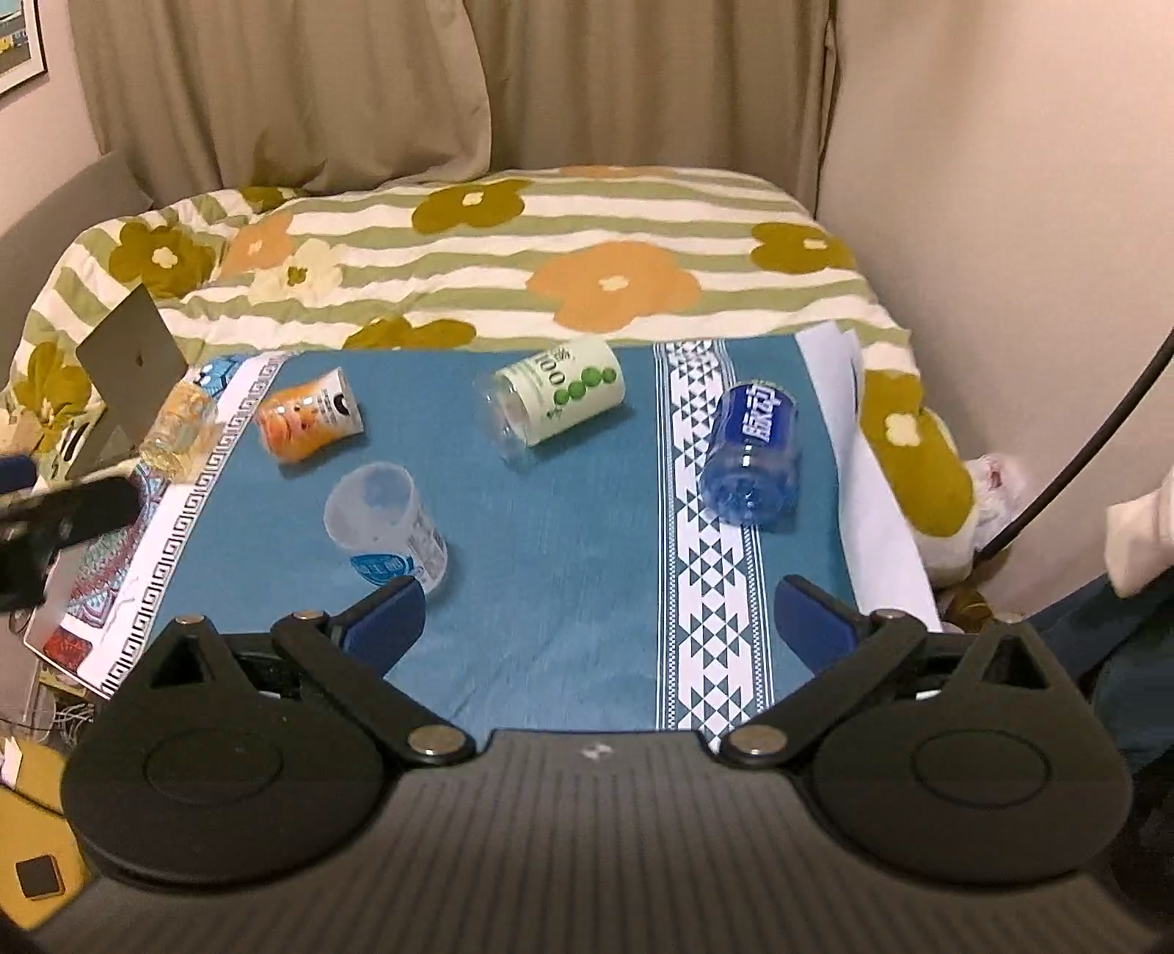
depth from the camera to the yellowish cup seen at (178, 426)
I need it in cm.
Approx. 38.5 centimetres

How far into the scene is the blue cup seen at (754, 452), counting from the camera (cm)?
Approx. 33.8 centimetres

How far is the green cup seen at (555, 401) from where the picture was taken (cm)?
Approx. 39.0 centimetres

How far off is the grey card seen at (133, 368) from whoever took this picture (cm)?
Approx. 66.4 centimetres

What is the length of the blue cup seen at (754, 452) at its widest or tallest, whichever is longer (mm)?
Approx. 104 millimetres

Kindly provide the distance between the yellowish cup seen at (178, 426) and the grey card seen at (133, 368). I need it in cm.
Approx. 50.5 centimetres

